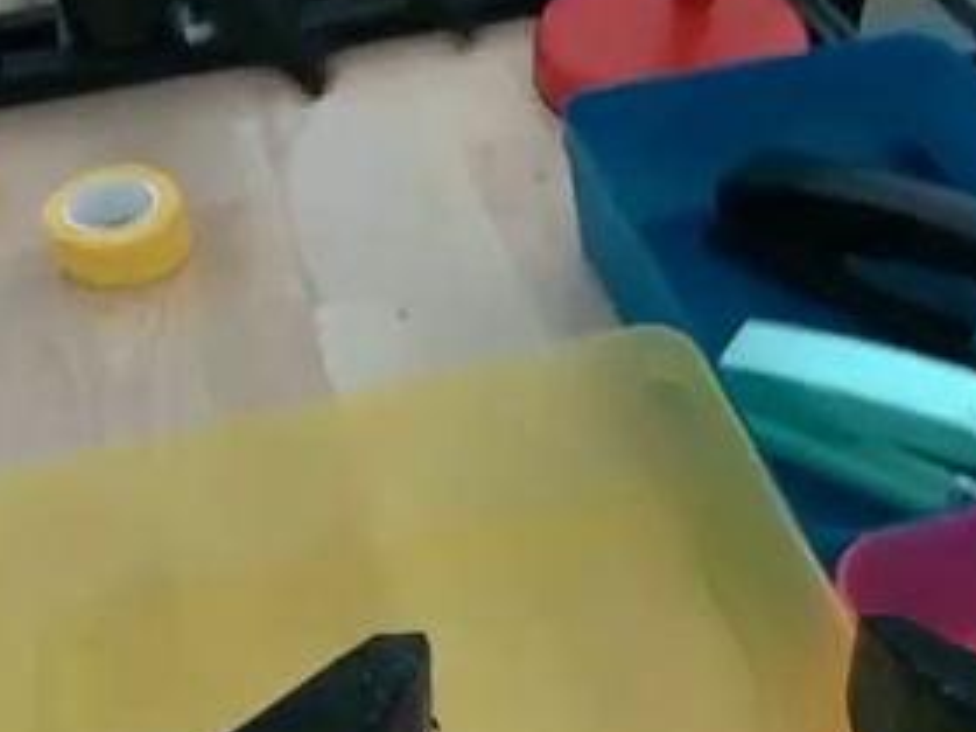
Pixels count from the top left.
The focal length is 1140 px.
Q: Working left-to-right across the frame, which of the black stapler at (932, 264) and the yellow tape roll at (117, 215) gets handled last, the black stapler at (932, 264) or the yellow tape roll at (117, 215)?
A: the black stapler
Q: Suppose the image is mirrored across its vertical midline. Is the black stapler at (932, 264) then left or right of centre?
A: left
